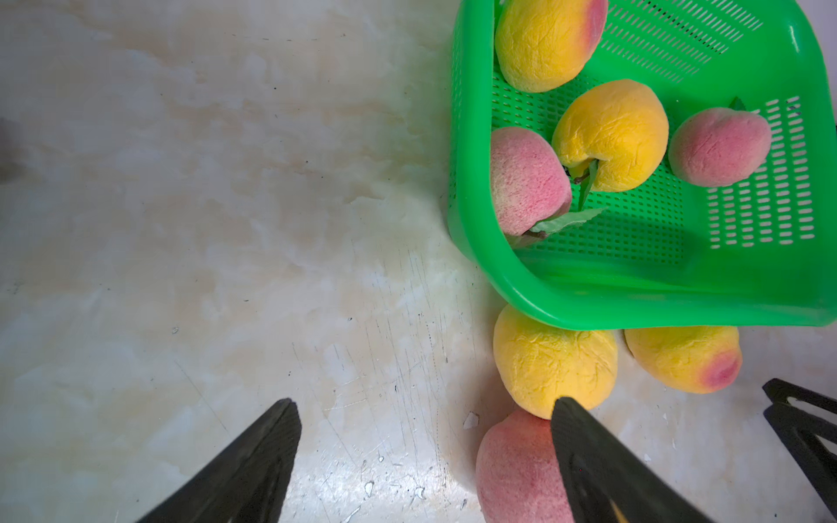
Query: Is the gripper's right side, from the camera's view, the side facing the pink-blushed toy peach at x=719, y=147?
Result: yes
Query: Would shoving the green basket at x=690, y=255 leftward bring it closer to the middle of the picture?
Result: yes
